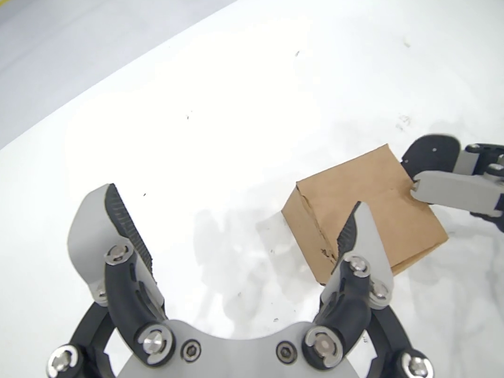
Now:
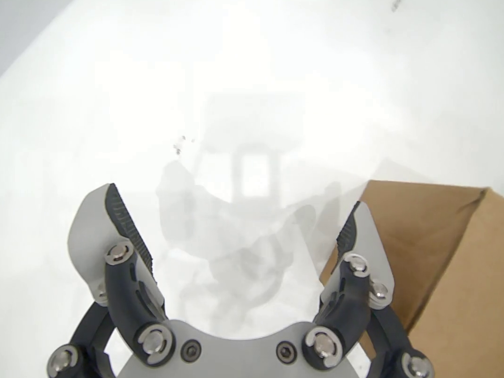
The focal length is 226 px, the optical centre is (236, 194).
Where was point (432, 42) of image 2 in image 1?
[318, 66]
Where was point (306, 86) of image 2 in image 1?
[255, 87]
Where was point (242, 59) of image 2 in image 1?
[223, 78]
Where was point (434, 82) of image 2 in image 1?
[322, 82]
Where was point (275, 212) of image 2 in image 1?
[242, 144]
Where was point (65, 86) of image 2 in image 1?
[129, 91]
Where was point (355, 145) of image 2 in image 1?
[284, 110]
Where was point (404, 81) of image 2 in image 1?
[305, 82]
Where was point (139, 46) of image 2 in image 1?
[172, 74]
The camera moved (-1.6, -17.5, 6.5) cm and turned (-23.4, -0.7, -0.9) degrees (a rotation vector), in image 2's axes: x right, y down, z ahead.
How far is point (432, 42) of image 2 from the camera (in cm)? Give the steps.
Match in image 1: (318, 66)
Lens distortion: too large to triangulate
Depth ≈ 14.1 cm
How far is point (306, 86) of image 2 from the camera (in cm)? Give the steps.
Match in image 1: (255, 87)
Lens distortion: small
Corrected for the turn = (255, 87) rotated by (23.4, 0.7, 0.9) degrees = (269, -63)
Disparity in y = -63 - 86 = -149 px
Pixels from centre = -63 - 194 = -257 px
Depth = (focal length × move down - pixels from centre × move ahead) / disparity = (226 × (-17.5) - (-257) × 6.5) / (-149) = (-3955 - (-1670.5)) / (-149) = -2284.5 / (-149) = 15.3 cm
